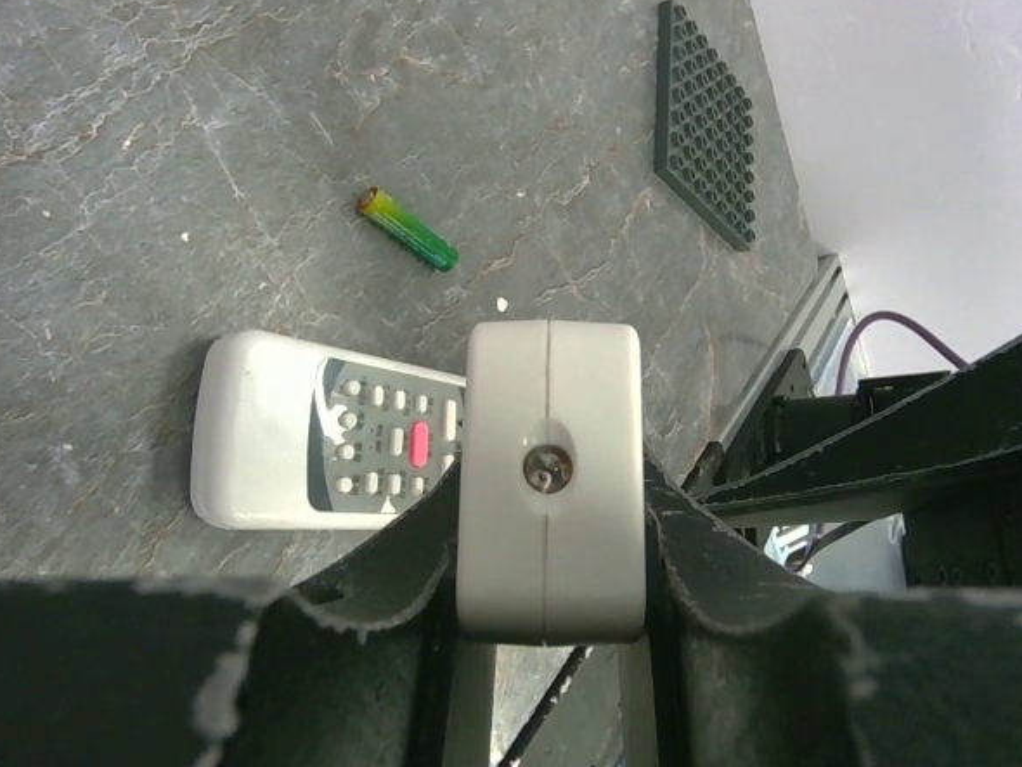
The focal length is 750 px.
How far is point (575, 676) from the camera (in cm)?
32.6
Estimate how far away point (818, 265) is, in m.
0.722
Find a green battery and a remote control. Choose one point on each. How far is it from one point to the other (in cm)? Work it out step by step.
Green battery: pixel (381, 208), depth ≈ 25.6 cm
Remote control: pixel (326, 437), depth ≈ 21.7 cm
Difference across the image ≈ 7.4 cm
Depth difference = 25.6 - 21.7 = 3.9 cm
Straight-line distance = sqrt(difference across the image^2 + depth difference^2) = sqrt(7.4^2 + 3.9^2) = 8.4 cm
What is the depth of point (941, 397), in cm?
15.5
